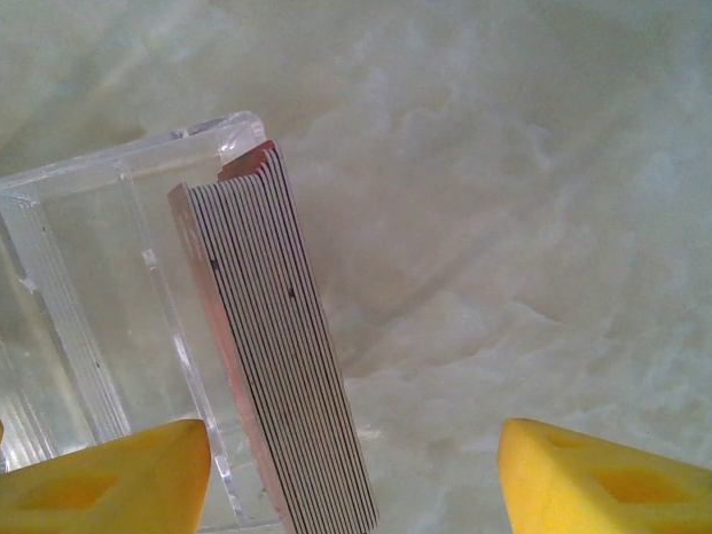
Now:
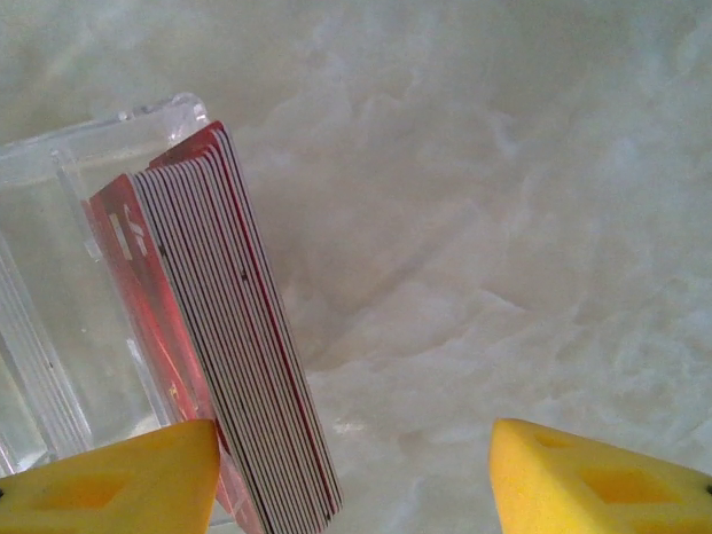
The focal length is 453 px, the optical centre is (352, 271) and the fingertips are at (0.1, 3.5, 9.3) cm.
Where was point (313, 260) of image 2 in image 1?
[349, 269]
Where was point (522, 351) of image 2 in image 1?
[553, 363]
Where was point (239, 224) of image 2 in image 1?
[287, 240]
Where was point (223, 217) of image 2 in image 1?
[272, 233]
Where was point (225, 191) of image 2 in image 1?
[275, 209]
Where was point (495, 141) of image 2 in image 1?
[532, 155]
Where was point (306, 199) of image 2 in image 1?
[344, 209]
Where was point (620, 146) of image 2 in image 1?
[657, 161]
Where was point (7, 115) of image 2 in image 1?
[64, 125]
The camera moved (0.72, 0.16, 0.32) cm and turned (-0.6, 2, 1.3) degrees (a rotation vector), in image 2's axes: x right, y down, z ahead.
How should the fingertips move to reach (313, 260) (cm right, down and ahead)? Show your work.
Same point in image 1: (349, 269)
Lens distortion: small
Corrected for the turn = (349, 269) rotated by (0.6, -2, -1.3) degrees = (333, 265)
Disparity in x = 333 − 313 = 20 px
Pixels from centre = 333 − 352 = -19 px
Depth = (focal length × move right − pixels from centre × move ahead) / disparity = (453 × 0.72 − (-19) × 0.32) / 20 = (326.16 − (-6.08)) / 20 = 332.24 / 20 = 16.6 cm
Right of the camera = (x − centre x) × depth / focal length = (313 − 352) × 16.6 / 453 = -1.4 cm
Down from the camera = (y − centre y) × depth / focal length = (260 − 271) × 16.6 / 453 = -0.4 cm
From the fingertips = (right, down, depth) − fingertips = (-1.4, -0.4, 16.6) − (0.1, 3.5, 9.3) = (-1.5, -3.9, 7.3) cm
Would the fingertips close on that exact spot? no
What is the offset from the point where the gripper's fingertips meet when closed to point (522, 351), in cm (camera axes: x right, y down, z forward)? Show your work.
Same point in image 1: (553, 363)
Lens distortion: small
Corrected for the turn = (553, 363) rotated by (0.6, -2, -1.3) degrees = (536, 352)
Disparity in x = 536 − 522 = 14 px
Pixels from centre = 536 − 352 = 184 px
Depth = (focal length × move right − pixels from centre × move ahead) / disparity = (453 × 0.72 − 184 × 0.32) / 14 = (326.16 − 58.88) / 14 = 267.28 / 14 = 19.1 cm
Right of the camera = (x − centre x) × depth / focal length = (522 − 352) × 19.1 / 453 = 7.2 cm
Down from the camera = (y − centre y) × depth / focal length = (351 − 271) × 19.1 / 453 = 3.4 cm
From the fingertips = (right, down, depth) − fingertips = (7.2, 3.4, 19.1) − (0.1, 3.5, 9.3) = (7.1, -0.1, 9.8) cm
Would the fingertips close on that exact spot? no
